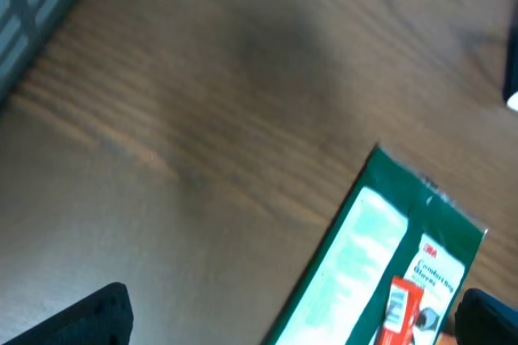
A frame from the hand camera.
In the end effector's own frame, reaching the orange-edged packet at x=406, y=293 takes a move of 9 cm right, 15 cm down and 16 cm forward.
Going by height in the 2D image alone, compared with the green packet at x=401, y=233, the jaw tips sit lower.
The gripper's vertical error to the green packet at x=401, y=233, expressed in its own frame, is 11 cm down.
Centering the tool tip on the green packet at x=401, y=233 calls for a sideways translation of 9 cm right.
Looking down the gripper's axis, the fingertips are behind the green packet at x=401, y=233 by 19 cm.
